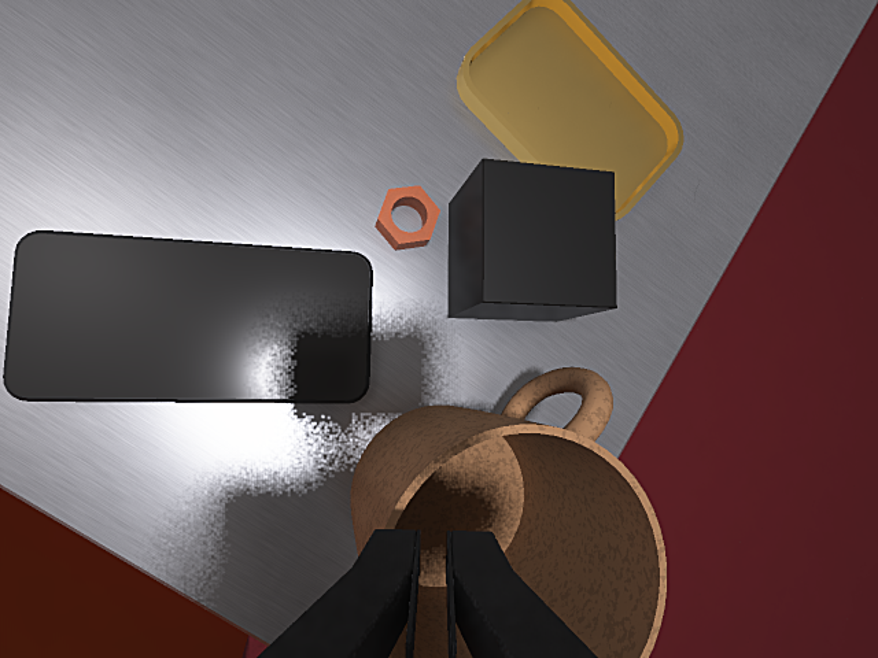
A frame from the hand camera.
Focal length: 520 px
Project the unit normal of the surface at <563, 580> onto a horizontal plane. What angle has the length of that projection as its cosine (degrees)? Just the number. 0
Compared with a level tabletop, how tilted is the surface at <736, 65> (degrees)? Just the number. 0
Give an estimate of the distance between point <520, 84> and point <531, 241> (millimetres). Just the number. 112
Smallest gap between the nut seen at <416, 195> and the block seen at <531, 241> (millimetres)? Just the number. 7
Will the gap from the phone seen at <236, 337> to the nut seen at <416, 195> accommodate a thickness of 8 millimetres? Yes
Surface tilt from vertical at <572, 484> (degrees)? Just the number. 0
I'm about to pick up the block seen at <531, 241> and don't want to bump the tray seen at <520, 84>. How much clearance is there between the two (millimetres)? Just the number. 6
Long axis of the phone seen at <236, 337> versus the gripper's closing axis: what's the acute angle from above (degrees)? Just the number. 0
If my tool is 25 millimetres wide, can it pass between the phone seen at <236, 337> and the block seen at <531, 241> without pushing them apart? Yes
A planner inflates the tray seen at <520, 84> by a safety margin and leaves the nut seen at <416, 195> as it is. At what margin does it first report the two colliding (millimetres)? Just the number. 53
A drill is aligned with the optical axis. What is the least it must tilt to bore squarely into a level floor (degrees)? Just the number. 13
